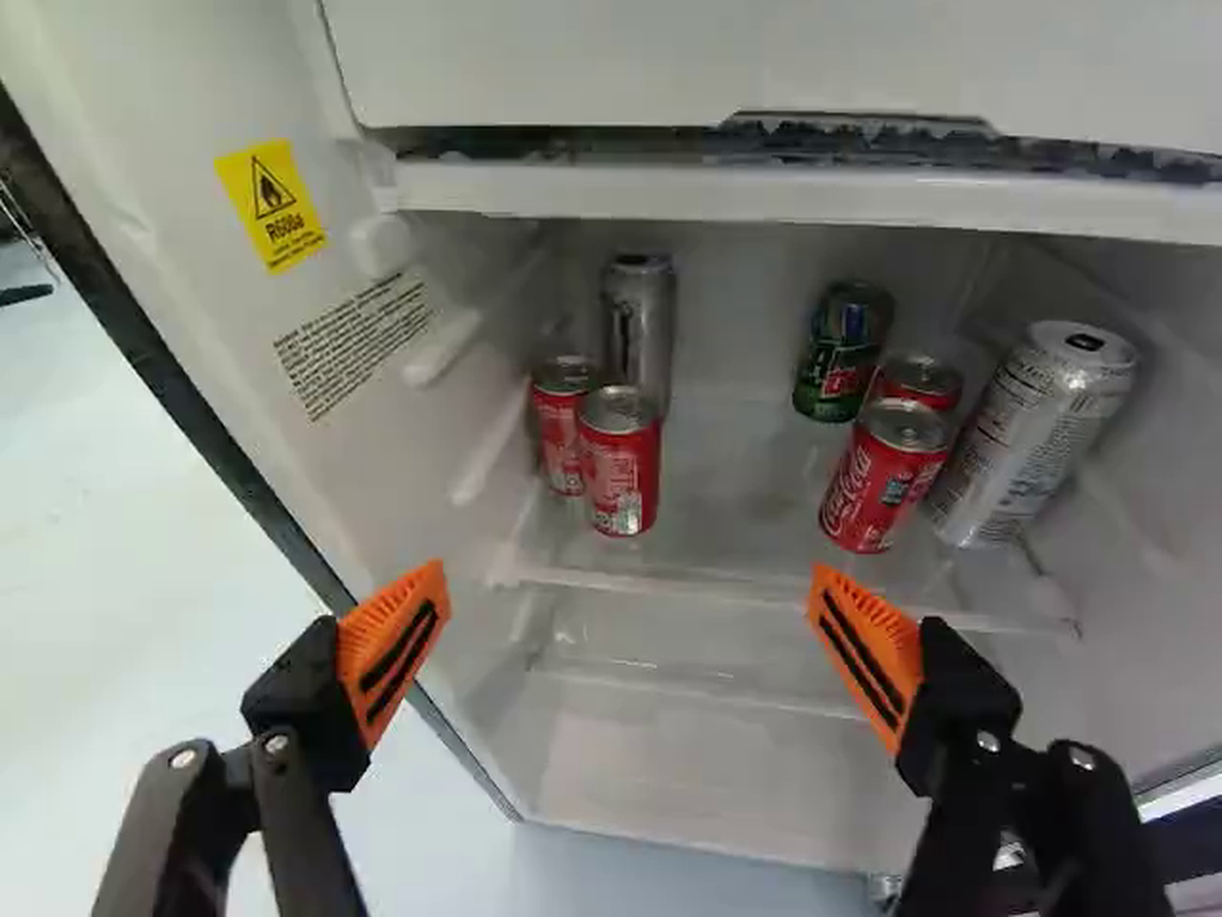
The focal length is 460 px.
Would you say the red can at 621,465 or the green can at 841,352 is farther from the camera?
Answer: The green can
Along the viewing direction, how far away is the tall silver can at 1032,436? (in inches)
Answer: 10.7 inches
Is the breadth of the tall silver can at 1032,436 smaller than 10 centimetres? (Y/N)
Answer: Y
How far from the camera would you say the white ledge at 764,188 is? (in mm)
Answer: 160 millimetres
